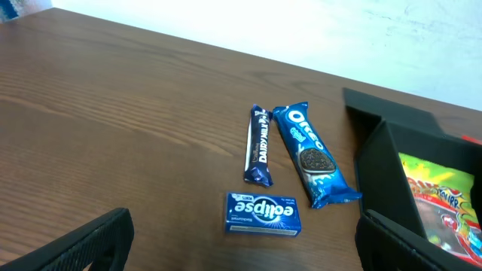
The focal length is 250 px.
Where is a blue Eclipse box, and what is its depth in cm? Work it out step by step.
Location: (260, 214)
Edge pixels: (226, 211), (298, 216)
Apparent span = √((298 - 226)² + (216 - 211)²) = 72 px
True span ≈ 7.5 cm
Distance from the camera = focal length × true span / apparent span = 250 × 7.5 / 72 = 26.0 cm
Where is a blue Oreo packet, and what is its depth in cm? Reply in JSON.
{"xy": [328, 190], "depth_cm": 27.0}
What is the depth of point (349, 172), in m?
0.349
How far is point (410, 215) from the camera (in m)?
0.214
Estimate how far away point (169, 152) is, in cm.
31.3
